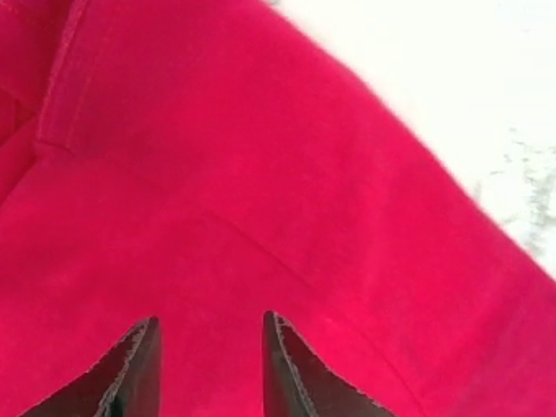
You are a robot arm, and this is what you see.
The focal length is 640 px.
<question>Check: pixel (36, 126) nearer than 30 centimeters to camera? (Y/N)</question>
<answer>Y</answer>
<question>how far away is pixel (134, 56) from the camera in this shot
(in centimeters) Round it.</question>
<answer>17 centimeters</answer>
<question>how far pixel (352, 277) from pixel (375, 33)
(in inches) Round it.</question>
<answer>3 inches</answer>
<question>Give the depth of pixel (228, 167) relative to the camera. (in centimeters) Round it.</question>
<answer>19 centimeters</answer>
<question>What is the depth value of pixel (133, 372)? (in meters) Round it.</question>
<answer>0.10 meters</answer>
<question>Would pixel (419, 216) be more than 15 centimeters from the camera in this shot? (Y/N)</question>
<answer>Y</answer>
